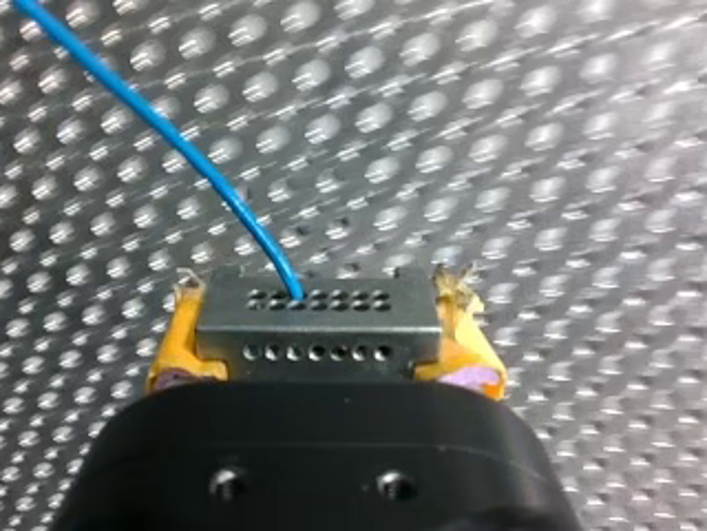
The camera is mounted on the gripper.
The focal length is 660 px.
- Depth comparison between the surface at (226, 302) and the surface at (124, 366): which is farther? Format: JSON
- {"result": "surface at (124, 366)"}
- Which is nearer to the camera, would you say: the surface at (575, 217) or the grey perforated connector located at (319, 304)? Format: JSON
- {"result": "grey perforated connector located at (319, 304)"}
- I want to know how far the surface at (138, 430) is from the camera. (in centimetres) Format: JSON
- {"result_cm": 8.1}
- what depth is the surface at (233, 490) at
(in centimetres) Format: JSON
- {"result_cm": 7.5}
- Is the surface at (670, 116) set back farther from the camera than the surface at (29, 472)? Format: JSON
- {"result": false}
